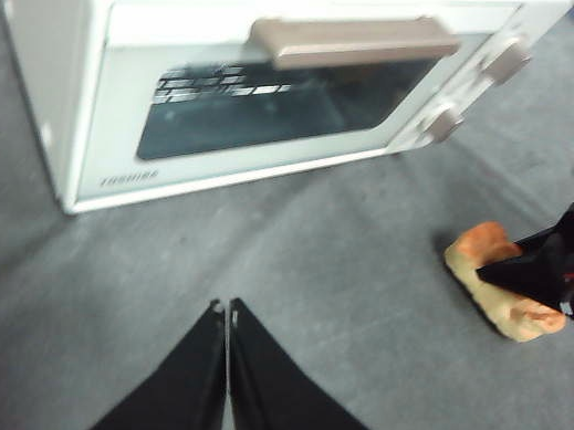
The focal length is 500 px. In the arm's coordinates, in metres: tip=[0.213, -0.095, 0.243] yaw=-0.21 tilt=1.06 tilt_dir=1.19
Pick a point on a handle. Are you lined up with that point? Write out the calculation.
Handle: at (298, 44)
Going straight down, the gripper lands: below the image
Offset right in the image ≈ 0.040 m
Offset up in the image ≈ 0.156 m
Image right, in the arm's axes = (cos(yaw), sin(yaw)) = (cos(-0.21), sin(-0.21)) = (0.978, -0.208)
Image up, in the arm's axes = (-sin(yaw), cos(yaw)) = (0.208, 0.978)
Move = offset right × image right + offset up × image up = 0.040 × (0.978, -0.208) + 0.156 × (0.208, 0.978) = (0.072, 0.144) m
Goal = tip + move = (0.213, -0.095) + (0.072, 0.144) = (0.285, 0.049) m
Distance to move = √(0.072² + 0.144²) = 0.161 m
Lined up (within 0.02 m)? 0.161 ≥ 0.02, so no
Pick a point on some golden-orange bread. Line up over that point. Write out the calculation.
Golden-orange bread: at (519, 315)
Going straight down, the gripper lands: below the image
Offset right in the image ≈ 0.299 m
Offset up in the image ≈ 0.124 m
Image right, in the arm's axes = (cos(yaw), sin(yaw)) = (cos(-0.21), sin(-0.21)) = (0.978, -0.208)
Image up, in the arm's axes = (-sin(yaw), cos(yaw)) = (0.208, 0.978)
Move = offset right × image right + offset up × image up = 0.299 × (0.978, -0.208) + 0.124 × (0.208, 0.978) = (0.318, 0.059) m
Goal = tip + move = (0.213, -0.095) + (0.318, 0.059) = (0.531, -0.036) m
Distance to move = √(0.318² + 0.059²) = 0.323 m
Lined up before the move (within 0.02 m)? 0.323 ≥ 0.02, so no
